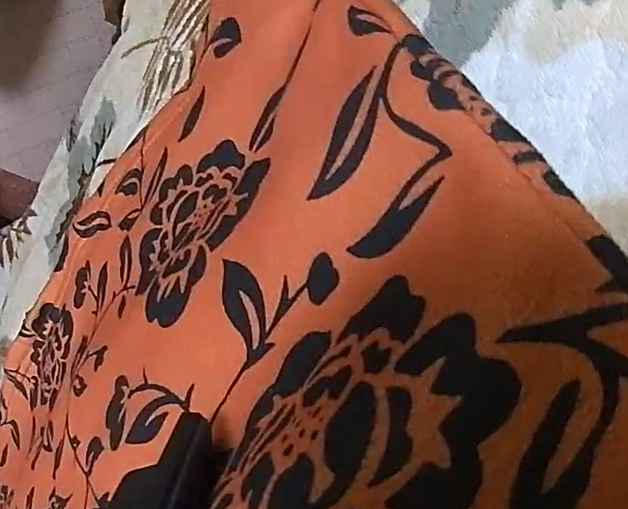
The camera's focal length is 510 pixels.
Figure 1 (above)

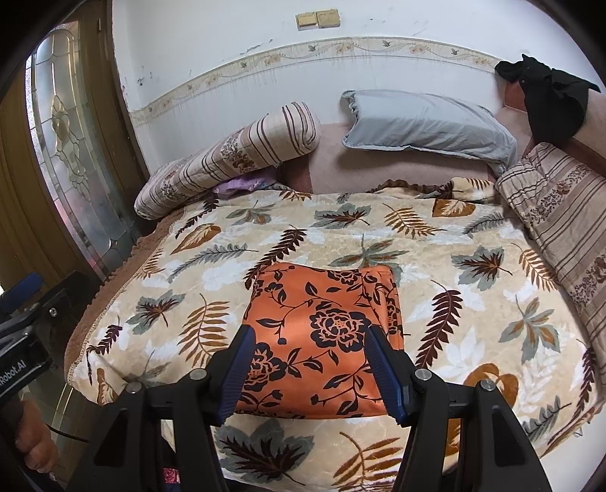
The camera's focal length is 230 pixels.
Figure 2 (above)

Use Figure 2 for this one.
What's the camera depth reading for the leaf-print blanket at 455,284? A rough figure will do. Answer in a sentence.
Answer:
From the look of it, the leaf-print blanket at 455,284 is 0.38 meters from the camera.
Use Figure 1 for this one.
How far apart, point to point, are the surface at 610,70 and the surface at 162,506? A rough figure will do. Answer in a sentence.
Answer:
The real-world distance between the surface at 610,70 and the surface at 162,506 is approximately 0.13 meters.
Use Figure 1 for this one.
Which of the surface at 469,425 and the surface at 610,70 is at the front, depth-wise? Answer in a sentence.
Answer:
When the surface at 469,425 and the surface at 610,70 are compared by distance to the camera, the closer is the surface at 469,425.
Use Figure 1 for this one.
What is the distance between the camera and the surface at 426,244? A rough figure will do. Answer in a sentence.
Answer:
From the look of it, the surface at 426,244 is 0.09 meters from the camera.
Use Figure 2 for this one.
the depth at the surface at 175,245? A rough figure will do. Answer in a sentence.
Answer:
From where the picture was taken, the surface at 175,245 is about 0.63 meters away.
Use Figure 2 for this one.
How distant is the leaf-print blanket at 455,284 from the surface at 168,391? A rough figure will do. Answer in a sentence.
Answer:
The straight-line distance between the surface at 168,391 and the leaf-print blanket at 455,284 is 0.46 meters.
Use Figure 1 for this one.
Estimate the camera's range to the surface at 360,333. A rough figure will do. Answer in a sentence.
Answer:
The surface at 360,333 lies at roughly 0.09 meters from the camera.
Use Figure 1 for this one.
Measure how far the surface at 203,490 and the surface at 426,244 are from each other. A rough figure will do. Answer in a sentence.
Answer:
The segment joining the surface at 203,490 and the surface at 426,244 has a length of 0.07 meters.
